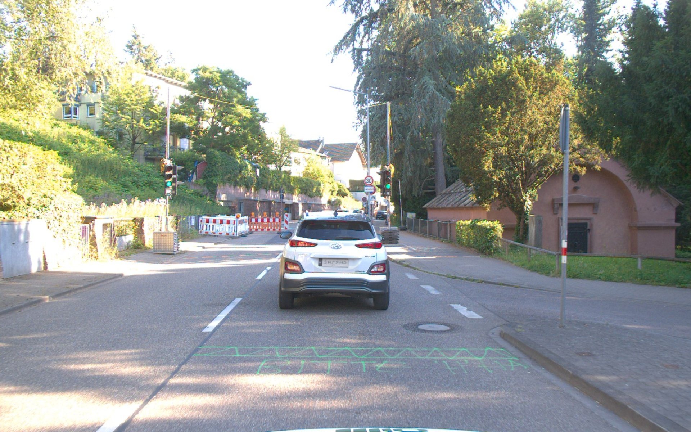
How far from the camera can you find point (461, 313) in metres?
9.26

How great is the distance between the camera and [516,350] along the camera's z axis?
684 centimetres

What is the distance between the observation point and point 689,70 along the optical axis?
1261 cm

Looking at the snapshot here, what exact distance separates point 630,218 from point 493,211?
6576 millimetres

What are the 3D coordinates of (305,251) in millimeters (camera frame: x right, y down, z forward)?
(-685, 552, 8697)

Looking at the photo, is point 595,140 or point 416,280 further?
point 595,140

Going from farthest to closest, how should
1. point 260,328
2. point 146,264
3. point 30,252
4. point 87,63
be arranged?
point 146,264
point 30,252
point 87,63
point 260,328

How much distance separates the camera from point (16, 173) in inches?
539

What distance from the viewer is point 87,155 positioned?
40.2 m

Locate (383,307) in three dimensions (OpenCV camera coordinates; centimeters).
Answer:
(50, 140, 901)

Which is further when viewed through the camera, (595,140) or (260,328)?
(595,140)

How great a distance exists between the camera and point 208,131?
56919 millimetres

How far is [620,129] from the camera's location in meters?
14.7

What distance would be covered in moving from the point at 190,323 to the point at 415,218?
2947 cm

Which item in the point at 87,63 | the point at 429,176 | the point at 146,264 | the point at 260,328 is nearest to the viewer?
the point at 260,328

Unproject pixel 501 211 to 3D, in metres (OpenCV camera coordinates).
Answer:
(6.57, -0.04, 25.44)

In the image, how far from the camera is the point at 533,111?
1934 centimetres

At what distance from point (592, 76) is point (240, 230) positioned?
2364 cm

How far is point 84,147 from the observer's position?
150ft

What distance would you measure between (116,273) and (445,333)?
10.5 meters

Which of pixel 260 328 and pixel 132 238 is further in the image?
pixel 132 238

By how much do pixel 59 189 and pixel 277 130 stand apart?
6427cm

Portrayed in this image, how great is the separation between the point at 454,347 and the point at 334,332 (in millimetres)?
1658
